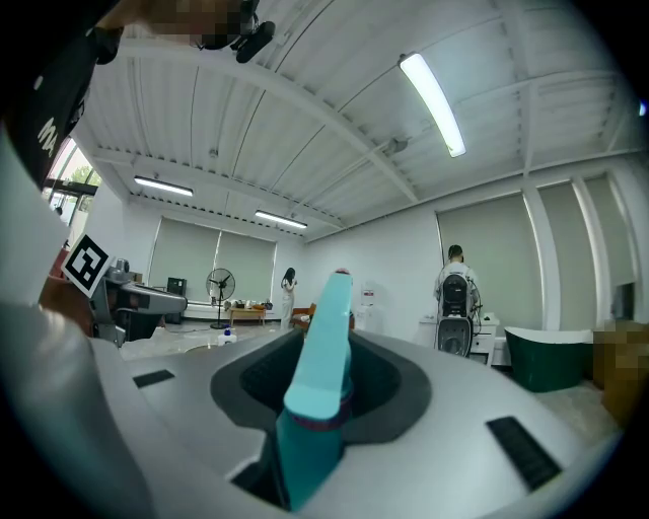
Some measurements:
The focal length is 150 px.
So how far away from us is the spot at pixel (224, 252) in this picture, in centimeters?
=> Approx. 371.7 cm
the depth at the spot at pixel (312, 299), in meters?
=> Approx. 4.356 m
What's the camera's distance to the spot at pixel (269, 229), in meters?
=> Approx. 4.483 m
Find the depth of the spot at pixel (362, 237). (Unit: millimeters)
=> Approx. 3387 mm
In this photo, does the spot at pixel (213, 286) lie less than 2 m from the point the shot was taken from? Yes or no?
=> No
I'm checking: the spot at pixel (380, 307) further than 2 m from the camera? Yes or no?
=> Yes
